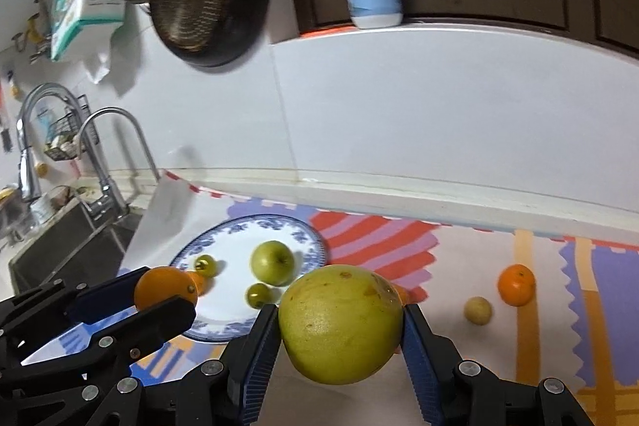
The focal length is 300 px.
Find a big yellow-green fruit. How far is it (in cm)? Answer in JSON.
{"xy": [342, 324], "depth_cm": 9.5}
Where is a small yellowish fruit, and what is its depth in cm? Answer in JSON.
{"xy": [476, 309], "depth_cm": 24.8}
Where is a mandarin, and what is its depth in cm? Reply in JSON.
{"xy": [515, 284], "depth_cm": 25.0}
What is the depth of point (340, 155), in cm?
38.8
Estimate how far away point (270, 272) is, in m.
0.307
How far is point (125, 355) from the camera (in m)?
0.091
